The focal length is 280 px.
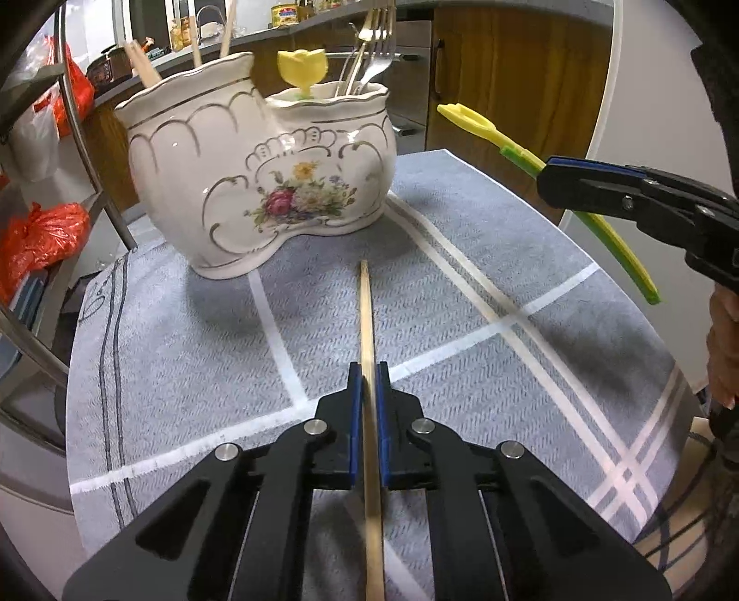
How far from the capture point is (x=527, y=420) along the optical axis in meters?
0.114

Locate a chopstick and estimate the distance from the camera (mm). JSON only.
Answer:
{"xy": [366, 315], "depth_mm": 154}

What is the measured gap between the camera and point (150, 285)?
6.83 inches

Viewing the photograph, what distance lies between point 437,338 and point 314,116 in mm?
137

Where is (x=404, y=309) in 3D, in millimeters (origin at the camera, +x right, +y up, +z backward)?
(21, -3, -157)

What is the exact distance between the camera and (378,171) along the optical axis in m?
0.162

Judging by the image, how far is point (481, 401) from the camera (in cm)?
12.2

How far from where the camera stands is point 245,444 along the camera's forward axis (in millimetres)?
111

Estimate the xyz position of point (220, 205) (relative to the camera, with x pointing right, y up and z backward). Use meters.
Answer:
(-0.075, 0.050, -0.127)

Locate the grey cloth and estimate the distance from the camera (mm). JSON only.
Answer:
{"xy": [508, 258], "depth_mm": 181}

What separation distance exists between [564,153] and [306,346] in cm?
47.2

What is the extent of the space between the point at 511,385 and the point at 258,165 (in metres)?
0.172

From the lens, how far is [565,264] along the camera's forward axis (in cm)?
17.8

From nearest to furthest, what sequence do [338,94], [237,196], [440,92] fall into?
[237,196], [338,94], [440,92]

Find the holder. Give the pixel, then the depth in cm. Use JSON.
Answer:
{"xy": [259, 184], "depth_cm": 13.6}

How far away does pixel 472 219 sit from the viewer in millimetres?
210

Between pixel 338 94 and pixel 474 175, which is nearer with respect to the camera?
pixel 338 94

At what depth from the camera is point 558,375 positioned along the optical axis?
12.6 cm

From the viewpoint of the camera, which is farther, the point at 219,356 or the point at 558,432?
the point at 219,356

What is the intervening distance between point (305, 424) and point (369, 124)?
155mm
